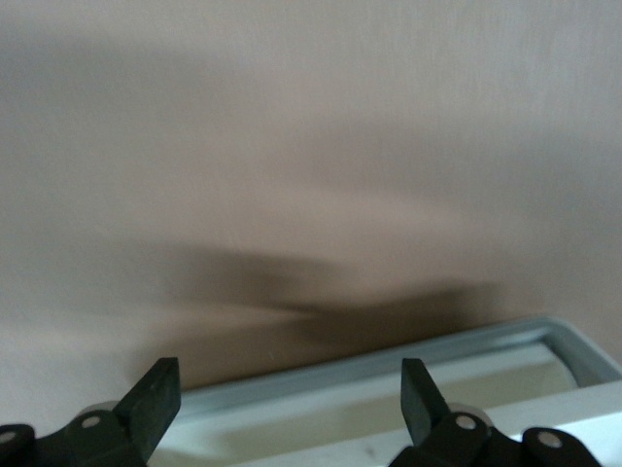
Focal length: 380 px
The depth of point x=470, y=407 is 117 mm.
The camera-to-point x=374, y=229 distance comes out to 193 mm.
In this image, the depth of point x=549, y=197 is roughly 192 mm.
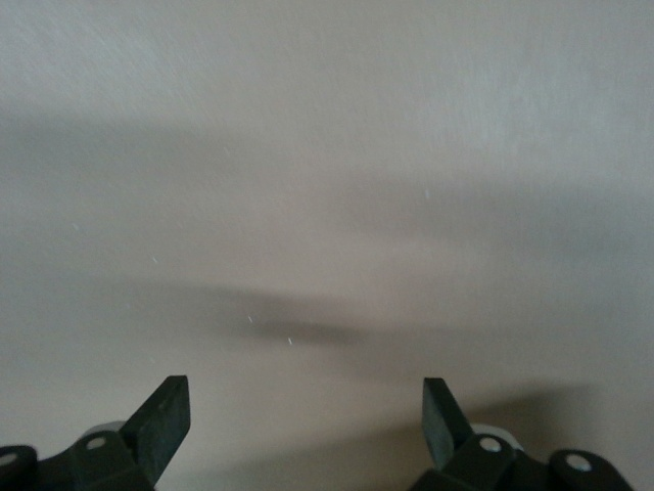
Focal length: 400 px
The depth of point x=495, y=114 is 193 mm.
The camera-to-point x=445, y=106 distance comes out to 192 mm.
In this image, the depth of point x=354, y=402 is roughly 238 mm.
